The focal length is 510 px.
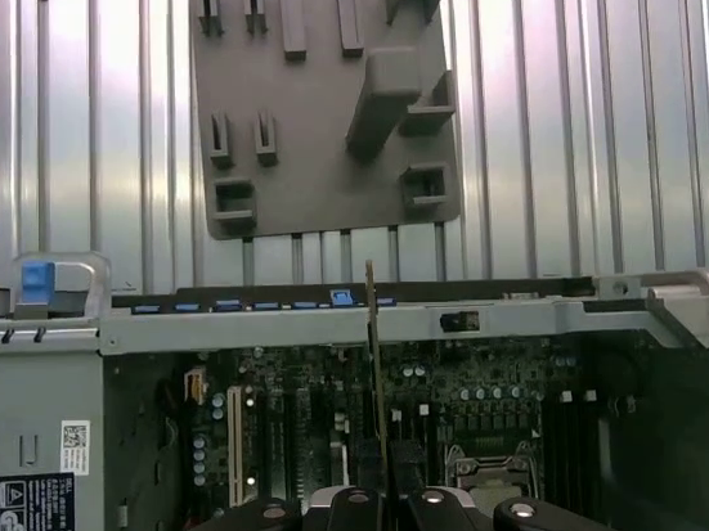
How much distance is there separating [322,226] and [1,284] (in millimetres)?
253

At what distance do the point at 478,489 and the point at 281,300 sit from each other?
8.34 inches

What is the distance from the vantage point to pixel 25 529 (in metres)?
0.231

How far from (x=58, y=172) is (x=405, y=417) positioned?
0.334 m

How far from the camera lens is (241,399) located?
1.250 feet

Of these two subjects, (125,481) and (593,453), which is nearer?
(125,481)

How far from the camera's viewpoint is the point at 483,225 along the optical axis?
43.2cm

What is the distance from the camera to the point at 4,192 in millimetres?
396

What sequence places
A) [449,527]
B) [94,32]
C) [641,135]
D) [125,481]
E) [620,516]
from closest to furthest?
[449,527], [125,481], [620,516], [94,32], [641,135]

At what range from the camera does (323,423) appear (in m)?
0.391

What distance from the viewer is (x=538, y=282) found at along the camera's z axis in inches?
16.43

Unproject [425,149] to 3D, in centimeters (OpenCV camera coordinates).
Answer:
(5.9, -9.6, 42.5)

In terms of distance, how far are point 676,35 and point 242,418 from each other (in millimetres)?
505

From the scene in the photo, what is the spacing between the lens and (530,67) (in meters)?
0.446

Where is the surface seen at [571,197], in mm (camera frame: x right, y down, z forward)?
(189, -59, 442)

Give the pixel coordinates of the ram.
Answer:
(373, 365)

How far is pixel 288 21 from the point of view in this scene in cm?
41.0

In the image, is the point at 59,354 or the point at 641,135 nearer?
the point at 59,354
